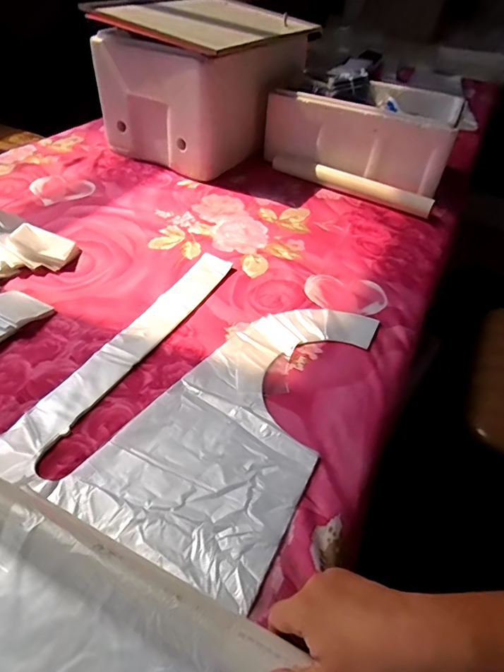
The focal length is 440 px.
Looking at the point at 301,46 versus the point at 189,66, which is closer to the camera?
the point at 189,66

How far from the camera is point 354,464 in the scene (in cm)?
47.7

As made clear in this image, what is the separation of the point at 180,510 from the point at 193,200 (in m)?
0.61

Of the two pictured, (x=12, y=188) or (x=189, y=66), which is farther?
(x=12, y=188)

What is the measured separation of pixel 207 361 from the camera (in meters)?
0.55

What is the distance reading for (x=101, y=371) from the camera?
0.53 meters

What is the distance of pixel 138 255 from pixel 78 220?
0.505ft

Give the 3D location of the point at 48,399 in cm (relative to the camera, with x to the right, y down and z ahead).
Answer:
(-22.7, 7.0, 48.9)

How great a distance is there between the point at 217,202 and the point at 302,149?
23.5 cm

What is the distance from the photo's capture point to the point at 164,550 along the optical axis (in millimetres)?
392

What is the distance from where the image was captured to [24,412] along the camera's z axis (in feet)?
1.58

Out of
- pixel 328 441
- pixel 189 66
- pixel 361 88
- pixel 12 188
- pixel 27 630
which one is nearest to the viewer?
pixel 27 630

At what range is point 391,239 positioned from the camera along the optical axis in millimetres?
798

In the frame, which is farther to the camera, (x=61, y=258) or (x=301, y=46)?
(x=301, y=46)

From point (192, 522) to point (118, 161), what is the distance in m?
0.80

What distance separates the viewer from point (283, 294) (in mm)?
672

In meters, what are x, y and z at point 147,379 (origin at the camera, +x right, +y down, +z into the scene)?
(-0.127, 0.053, 0.535)

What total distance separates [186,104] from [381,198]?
415 mm

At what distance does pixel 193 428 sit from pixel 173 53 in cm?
65.3

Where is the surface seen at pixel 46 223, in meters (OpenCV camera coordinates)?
(-0.357, -0.196, 0.763)

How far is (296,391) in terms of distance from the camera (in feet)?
1.77

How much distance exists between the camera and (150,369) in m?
0.55

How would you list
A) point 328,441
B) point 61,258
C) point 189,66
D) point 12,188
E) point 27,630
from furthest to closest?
point 12,188 → point 189,66 → point 61,258 → point 328,441 → point 27,630
